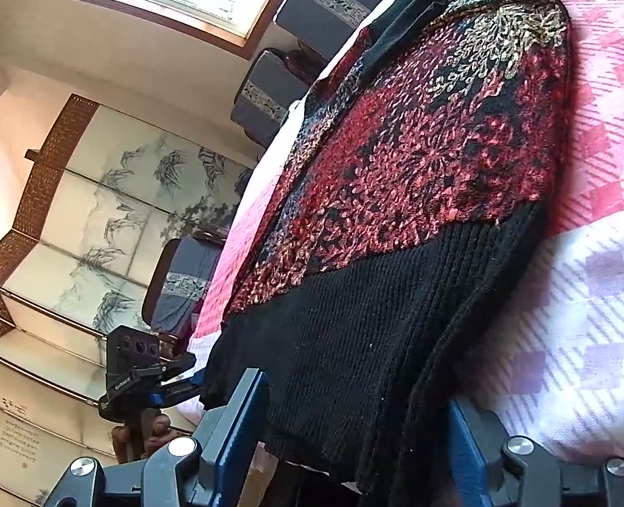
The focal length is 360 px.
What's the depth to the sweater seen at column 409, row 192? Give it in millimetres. 186 millimetres.
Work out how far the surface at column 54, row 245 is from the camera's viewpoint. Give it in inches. 74.8 inches.
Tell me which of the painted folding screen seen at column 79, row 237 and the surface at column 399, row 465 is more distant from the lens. The painted folding screen seen at column 79, row 237.
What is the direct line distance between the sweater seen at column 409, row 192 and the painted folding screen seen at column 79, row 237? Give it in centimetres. 236.7 centimetres.
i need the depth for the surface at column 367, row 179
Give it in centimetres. 24.8 centimetres.
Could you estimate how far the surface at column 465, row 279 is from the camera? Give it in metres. 0.113 metres.
